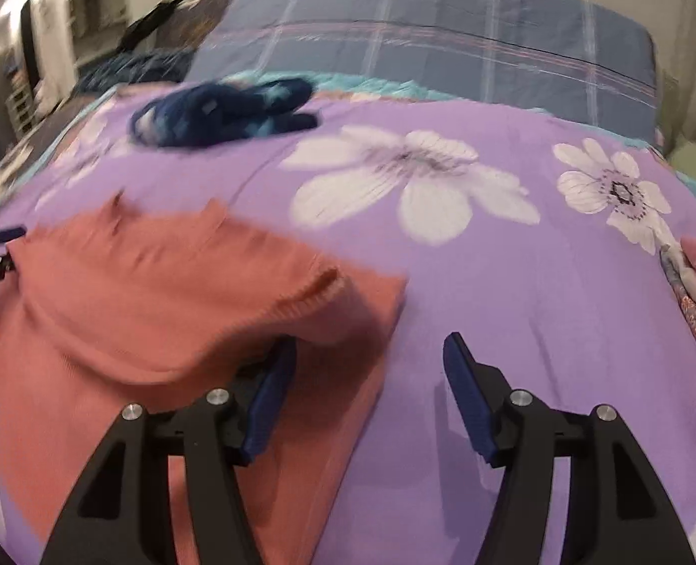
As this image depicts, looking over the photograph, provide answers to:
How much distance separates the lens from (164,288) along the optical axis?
0.18 metres

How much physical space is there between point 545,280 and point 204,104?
0.37m

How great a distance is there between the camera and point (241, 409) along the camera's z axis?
0.246 ft

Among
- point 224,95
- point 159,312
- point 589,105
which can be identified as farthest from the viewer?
point 589,105

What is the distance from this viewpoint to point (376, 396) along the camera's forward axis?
0.406 feet

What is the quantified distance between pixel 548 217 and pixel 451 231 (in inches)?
4.64

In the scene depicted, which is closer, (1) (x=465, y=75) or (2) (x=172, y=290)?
(2) (x=172, y=290)

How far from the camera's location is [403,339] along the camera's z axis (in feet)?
0.46

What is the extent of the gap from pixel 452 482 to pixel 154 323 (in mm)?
179

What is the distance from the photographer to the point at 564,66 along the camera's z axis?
20.65 inches

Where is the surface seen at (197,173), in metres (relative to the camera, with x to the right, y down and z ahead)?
(-0.147, -0.102, 0.259)

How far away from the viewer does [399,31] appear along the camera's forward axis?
612mm

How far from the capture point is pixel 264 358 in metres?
0.10

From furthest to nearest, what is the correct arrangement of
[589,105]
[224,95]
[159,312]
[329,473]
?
[589,105] > [224,95] > [159,312] > [329,473]

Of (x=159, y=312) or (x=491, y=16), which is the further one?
(x=491, y=16)

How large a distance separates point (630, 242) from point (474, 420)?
34.5 cm

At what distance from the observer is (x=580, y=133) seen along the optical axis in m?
0.38

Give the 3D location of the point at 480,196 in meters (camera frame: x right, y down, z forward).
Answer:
(0.106, -0.068, 0.224)

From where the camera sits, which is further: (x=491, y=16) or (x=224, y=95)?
(x=491, y=16)

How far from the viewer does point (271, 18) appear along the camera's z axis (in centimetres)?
67.4

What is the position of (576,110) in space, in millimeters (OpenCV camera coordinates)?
(600, -446, 547)

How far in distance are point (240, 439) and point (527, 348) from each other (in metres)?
0.13

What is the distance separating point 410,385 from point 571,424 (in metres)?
0.07
